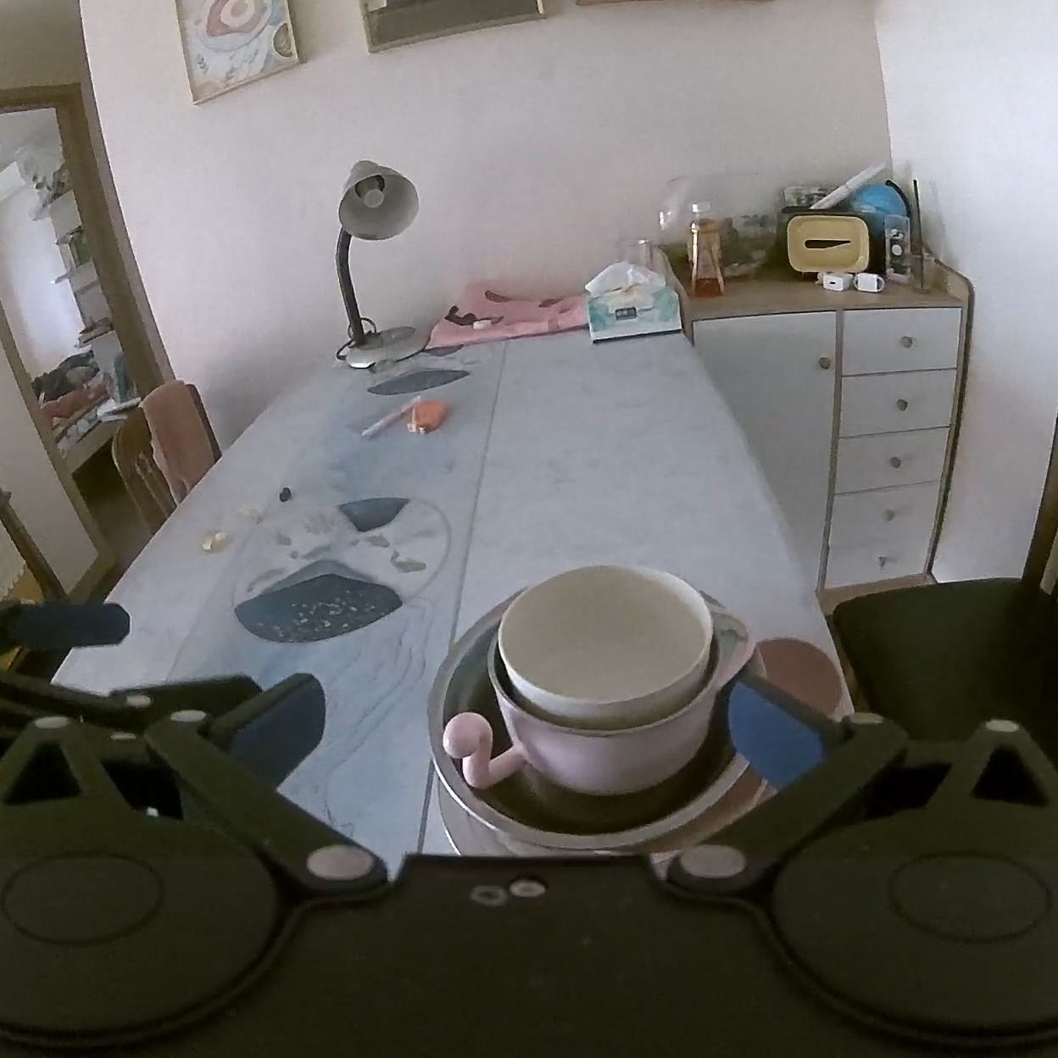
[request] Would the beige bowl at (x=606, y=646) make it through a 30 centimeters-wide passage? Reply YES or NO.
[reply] YES
